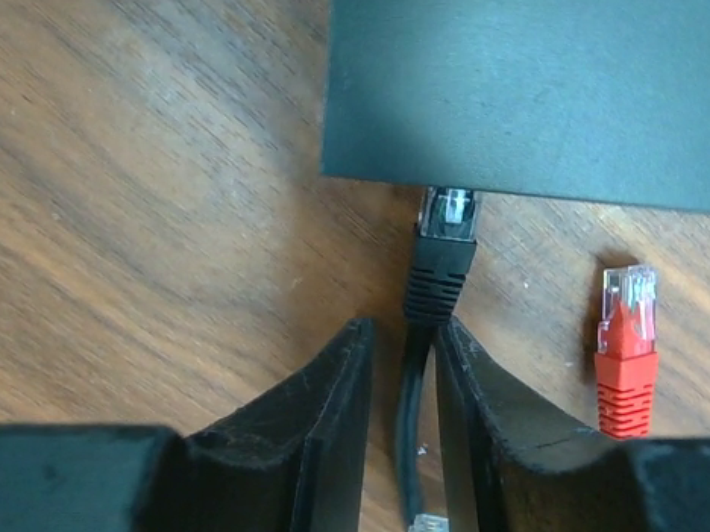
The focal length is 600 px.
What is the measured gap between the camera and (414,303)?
0.141 metres

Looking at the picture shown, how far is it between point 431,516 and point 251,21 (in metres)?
0.129

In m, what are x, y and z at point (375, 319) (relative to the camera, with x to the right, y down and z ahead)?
(0.005, 0.013, 0.151)

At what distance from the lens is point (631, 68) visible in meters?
0.101

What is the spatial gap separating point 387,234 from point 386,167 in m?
0.033

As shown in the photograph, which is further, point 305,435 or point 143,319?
point 143,319

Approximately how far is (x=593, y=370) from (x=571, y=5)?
96 mm

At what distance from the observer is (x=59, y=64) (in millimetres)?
130

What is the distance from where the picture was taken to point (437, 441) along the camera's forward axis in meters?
0.165

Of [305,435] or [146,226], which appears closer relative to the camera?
[305,435]

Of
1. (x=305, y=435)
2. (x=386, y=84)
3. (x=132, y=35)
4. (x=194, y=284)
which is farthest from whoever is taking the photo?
(x=194, y=284)

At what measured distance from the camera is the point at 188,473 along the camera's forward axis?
0.036 meters

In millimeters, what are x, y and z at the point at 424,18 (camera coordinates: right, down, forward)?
(12, -42, 100)

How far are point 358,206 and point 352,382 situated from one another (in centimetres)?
5.0

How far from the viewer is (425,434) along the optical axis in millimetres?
164

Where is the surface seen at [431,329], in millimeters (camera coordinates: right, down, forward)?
(19, 16, 147)

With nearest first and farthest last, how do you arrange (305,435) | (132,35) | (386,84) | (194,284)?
(305,435) → (386,84) → (132,35) → (194,284)

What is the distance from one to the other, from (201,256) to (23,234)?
0.041 meters

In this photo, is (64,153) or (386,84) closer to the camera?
(386,84)

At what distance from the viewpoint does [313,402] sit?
0.092 metres

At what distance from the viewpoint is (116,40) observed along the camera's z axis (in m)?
0.128

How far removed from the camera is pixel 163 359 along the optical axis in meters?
0.156
